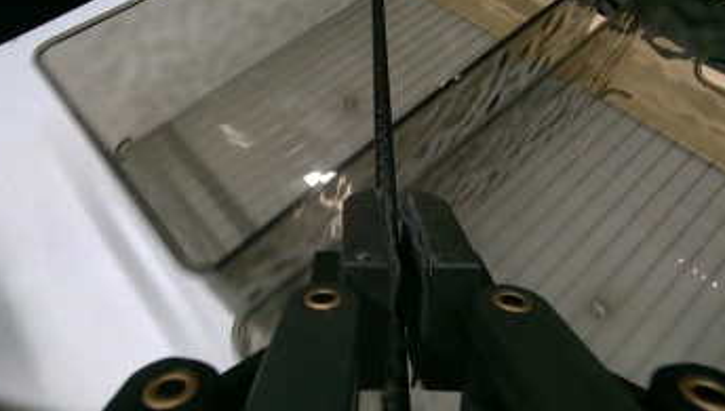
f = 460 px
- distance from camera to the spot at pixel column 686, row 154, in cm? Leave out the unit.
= 25.3
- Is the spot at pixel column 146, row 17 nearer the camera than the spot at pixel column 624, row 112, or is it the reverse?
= spot at pixel column 146, row 17
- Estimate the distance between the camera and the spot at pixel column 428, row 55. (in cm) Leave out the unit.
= 30.0
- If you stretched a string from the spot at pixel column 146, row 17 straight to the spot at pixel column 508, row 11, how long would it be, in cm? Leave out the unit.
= 22.4
